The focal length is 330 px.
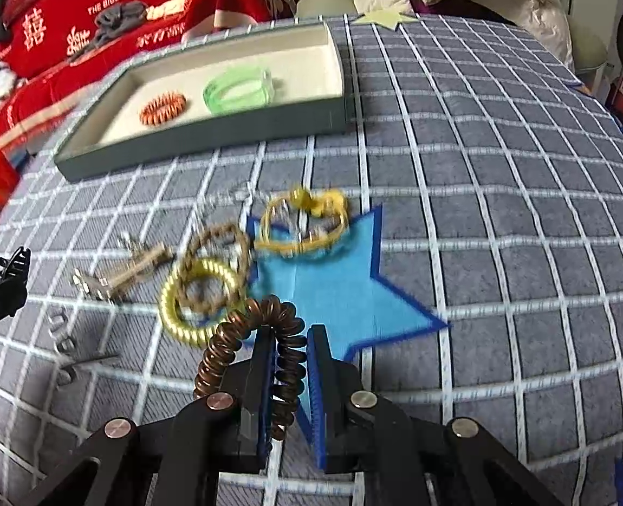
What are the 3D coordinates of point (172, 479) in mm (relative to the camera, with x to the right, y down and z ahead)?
(-25, 42, 47)

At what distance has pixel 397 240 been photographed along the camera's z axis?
19.0cm

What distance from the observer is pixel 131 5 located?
1.053 meters

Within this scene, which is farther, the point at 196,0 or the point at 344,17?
the point at 196,0

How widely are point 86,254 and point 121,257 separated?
0.132 ft

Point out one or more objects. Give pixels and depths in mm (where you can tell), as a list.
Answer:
- yellow cord bracelet [302, 219]
- brown braided band [216, 246]
- metal hair clip [117, 275]: 198 mm
- brown spiral hair tie [254, 345]
- yellow spiral tie [172, 307]

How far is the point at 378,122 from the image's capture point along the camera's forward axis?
10.15 inches

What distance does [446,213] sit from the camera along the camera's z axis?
0.197 m

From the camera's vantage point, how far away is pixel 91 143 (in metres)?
0.312

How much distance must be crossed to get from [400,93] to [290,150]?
0.126 m

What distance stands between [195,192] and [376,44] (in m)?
0.303

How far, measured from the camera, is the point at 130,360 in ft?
0.547

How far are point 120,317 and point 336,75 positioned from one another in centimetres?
28.8

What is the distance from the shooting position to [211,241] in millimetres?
205

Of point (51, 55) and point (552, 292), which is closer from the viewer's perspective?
point (552, 292)

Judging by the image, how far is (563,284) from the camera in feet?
0.517

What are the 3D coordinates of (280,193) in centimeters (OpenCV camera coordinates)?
(-2.1, -4.0, 22.4)

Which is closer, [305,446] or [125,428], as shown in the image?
[125,428]
